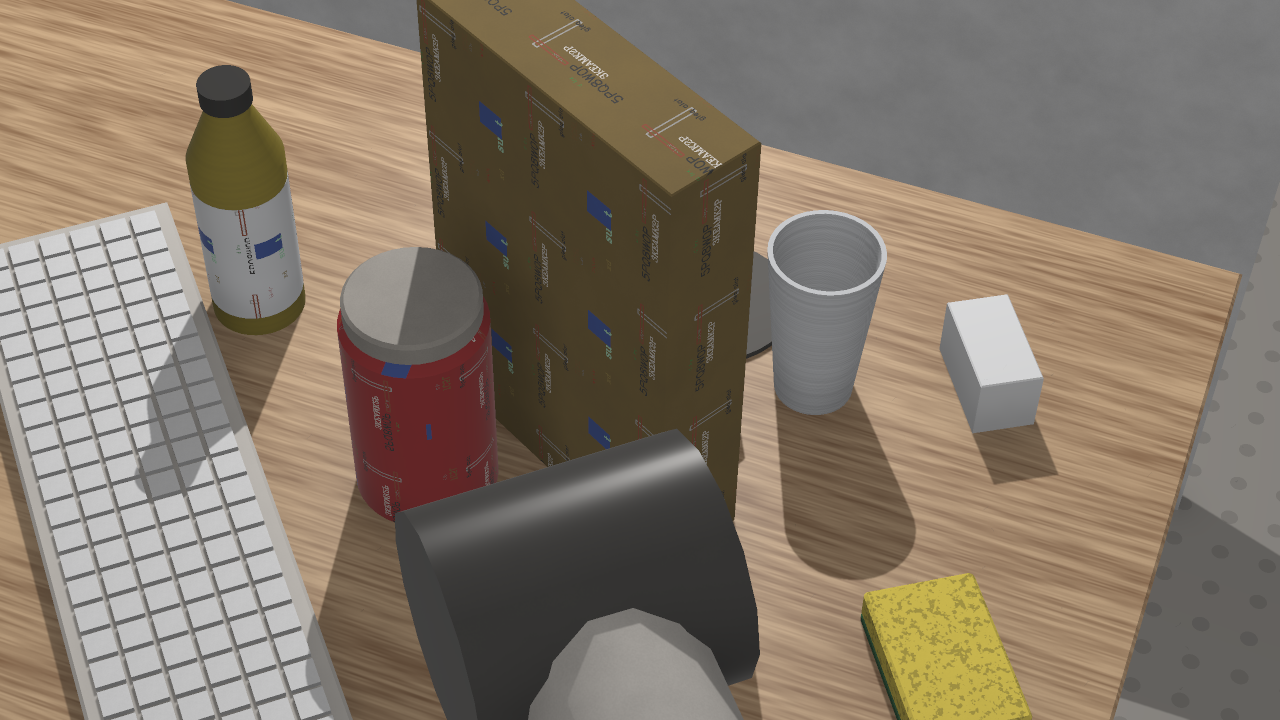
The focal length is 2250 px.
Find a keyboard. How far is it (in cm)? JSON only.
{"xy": [150, 486], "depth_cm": 126.5}
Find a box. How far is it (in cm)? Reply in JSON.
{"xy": [990, 363], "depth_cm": 130.1}
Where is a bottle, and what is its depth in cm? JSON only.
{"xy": [243, 208], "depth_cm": 128.6}
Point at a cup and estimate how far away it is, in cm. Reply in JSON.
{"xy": [817, 319], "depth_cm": 125.5}
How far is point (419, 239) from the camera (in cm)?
142.1
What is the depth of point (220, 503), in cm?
125.7
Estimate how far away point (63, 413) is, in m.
1.300
